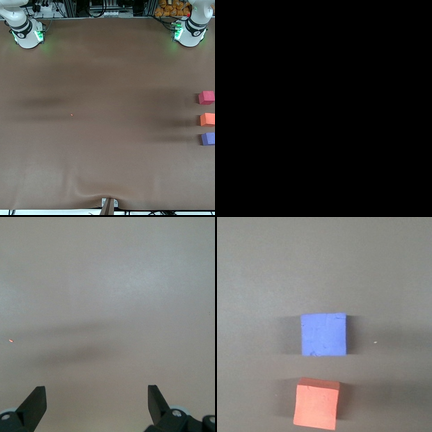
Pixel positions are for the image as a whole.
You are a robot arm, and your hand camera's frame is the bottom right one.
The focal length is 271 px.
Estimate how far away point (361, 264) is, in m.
0.410
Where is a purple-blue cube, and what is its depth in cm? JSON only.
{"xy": [324, 334], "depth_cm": 37.2}
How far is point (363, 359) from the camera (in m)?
0.432
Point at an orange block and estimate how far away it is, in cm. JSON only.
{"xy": [317, 403], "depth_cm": 38.8}
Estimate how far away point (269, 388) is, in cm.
45.3
